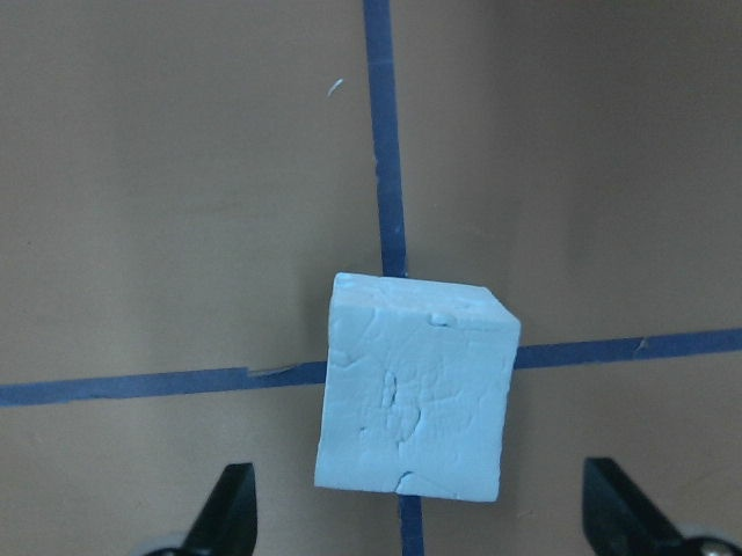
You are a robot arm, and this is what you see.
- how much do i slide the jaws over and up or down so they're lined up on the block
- right 0.1 inches / up 1.3 inches
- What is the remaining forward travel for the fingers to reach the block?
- 0.3 inches
